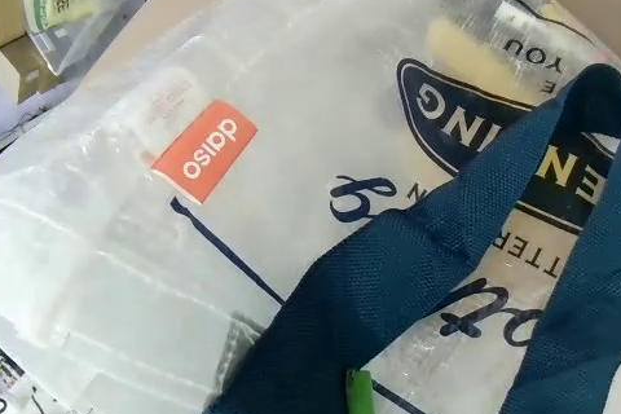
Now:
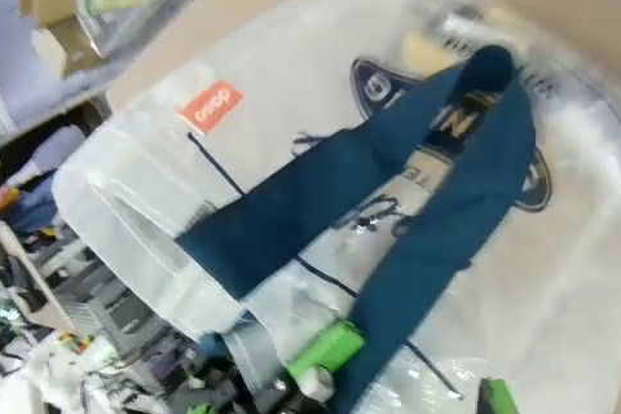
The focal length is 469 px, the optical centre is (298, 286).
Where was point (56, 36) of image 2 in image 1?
[8, 57]
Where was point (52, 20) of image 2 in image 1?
[3, 40]
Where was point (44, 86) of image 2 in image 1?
[1, 110]
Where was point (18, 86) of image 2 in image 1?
out of view
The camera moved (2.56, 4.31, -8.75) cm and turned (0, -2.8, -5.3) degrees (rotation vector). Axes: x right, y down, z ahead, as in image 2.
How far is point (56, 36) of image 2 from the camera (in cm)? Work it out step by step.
Match in image 1: (8, 57)
Lens distortion: too large to triangulate
Depth by eye ~ 175.0 cm
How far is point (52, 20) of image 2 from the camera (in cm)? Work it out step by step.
Match in image 1: (3, 40)
Lens distortion: too large to triangulate
Depth by eye ~ 160.4 cm
